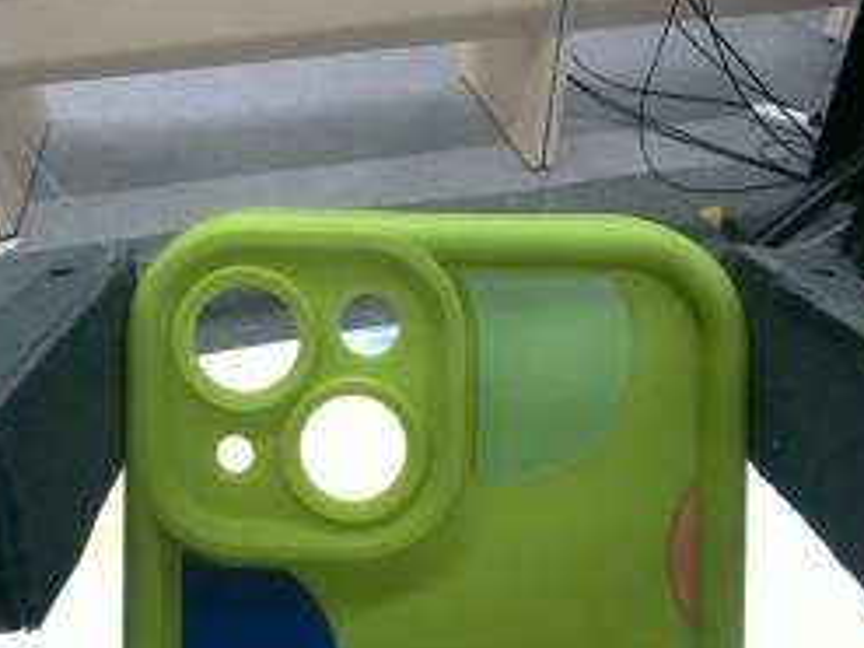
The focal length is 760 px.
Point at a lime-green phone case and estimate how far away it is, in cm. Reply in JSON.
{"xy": [529, 530], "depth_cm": 8.2}
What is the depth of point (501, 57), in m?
1.82
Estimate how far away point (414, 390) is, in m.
0.08
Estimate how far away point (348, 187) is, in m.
1.70
